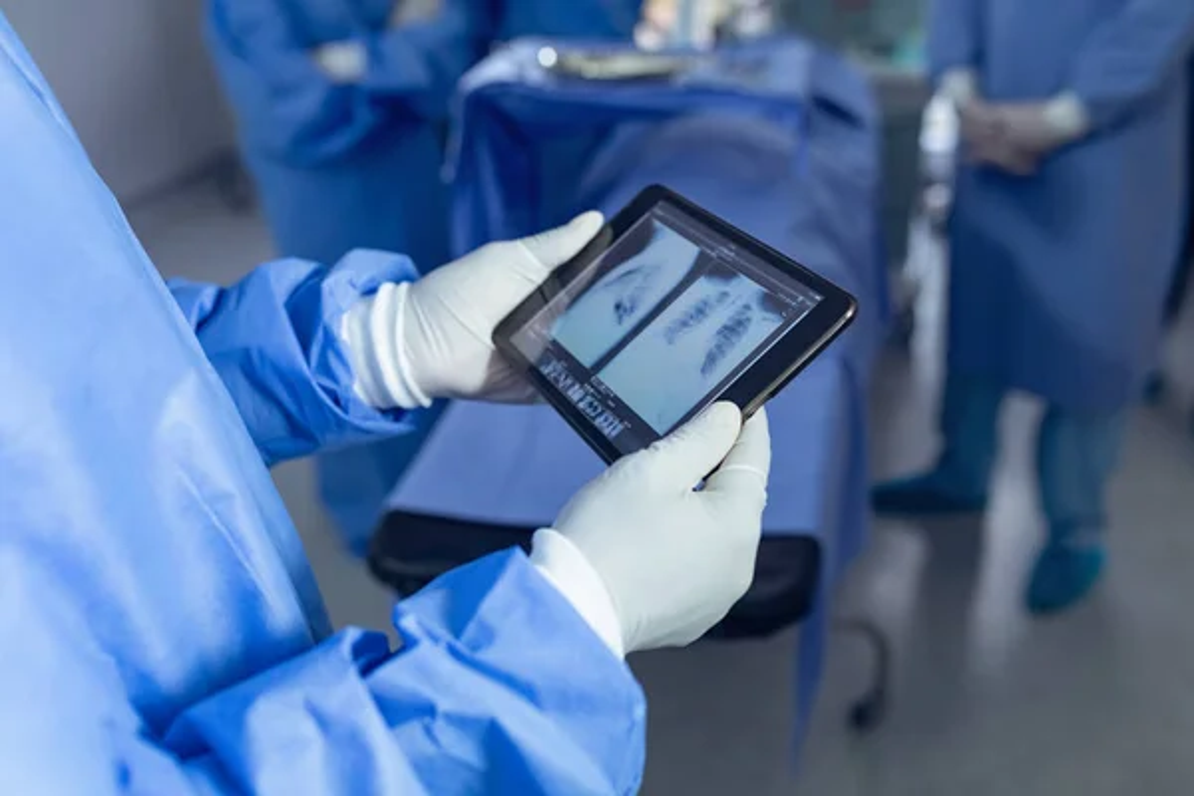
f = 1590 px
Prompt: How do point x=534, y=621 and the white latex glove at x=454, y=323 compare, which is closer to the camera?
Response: Point x=534, y=621.

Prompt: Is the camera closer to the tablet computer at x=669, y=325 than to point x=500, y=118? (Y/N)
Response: Y.

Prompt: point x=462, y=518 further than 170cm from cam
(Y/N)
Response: N.

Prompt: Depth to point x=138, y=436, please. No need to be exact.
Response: Approx. 71cm.

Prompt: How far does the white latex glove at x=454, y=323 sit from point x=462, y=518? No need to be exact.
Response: Approx. 20cm.

